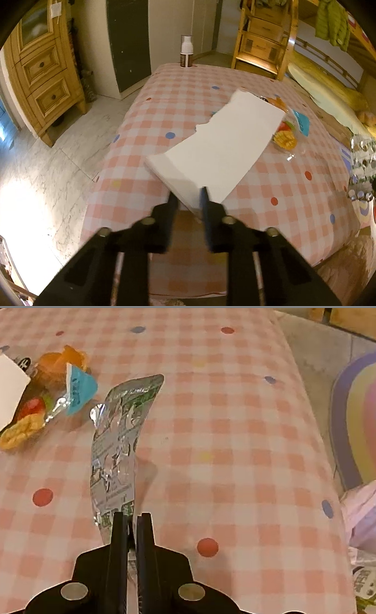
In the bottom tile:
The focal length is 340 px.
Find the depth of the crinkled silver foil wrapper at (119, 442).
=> 14 centimeters
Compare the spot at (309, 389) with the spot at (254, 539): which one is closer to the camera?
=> The spot at (254, 539)
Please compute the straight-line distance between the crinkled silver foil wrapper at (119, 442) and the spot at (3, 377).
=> 20 centimeters
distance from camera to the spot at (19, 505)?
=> 21 centimeters
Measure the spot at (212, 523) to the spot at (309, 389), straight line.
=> 85 centimeters
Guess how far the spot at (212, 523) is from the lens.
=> 21 centimeters
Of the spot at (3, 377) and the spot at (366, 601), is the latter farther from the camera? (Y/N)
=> Y
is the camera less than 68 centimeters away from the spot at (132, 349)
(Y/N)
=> Y
